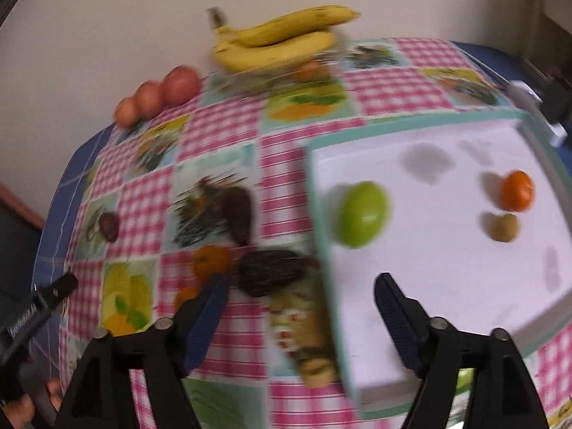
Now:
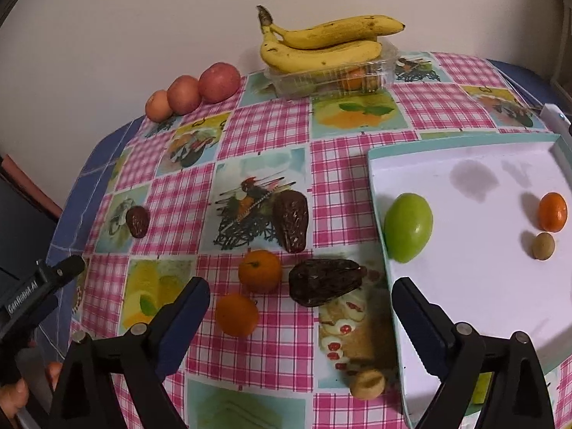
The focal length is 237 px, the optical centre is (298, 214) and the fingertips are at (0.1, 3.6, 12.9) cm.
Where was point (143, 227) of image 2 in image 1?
[114, 231]
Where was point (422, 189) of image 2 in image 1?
[373, 175]
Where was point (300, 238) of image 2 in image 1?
[244, 231]
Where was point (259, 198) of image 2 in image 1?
[213, 195]
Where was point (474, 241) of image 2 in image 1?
[428, 225]
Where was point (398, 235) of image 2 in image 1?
[351, 222]
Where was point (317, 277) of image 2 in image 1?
[257, 267]
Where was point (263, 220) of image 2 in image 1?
[216, 216]
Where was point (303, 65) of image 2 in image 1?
[253, 62]
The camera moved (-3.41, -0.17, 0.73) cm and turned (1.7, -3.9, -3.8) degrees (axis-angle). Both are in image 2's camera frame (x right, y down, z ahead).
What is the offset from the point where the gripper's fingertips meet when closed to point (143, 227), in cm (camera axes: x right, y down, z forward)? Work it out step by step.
In image 1: (114, 231)
Lens distortion: too large to triangulate
Depth ≈ 25.8 cm
Right of the camera ≈ -20.1 cm
Down from the camera ≈ 1.7 cm
From the fingertips = (right, down, depth) - fingertips = (-20.1, 1.7, 25.8) - (0.1, 3.6, 12.9) = (-20.2, -1.9, 12.9) cm
Between the fingers? no
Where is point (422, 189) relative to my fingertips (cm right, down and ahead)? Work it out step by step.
In image 1: (373, 175)
Lens distortion: too large to triangulate
Depth ≈ 20.0 cm
Right of the camera ≈ 11.6 cm
Down from the camera ≈ -2.3 cm
From the fingertips = (right, down, depth) - fingertips = (11.6, -2.3, 20.0) - (0.1, 3.6, 12.9) = (11.5, -5.9, 7.1) cm
Between the fingers? no
